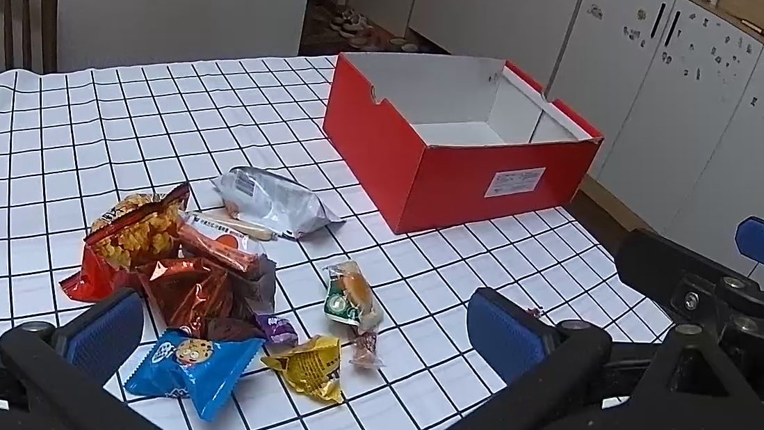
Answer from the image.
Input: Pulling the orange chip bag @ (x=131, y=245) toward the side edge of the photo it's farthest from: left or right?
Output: right
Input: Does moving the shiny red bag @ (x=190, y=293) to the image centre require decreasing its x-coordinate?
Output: no
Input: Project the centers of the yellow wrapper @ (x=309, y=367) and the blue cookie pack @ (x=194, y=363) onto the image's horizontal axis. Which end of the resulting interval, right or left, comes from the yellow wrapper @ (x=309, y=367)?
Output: right
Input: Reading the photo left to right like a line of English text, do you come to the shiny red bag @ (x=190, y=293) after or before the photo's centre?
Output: before
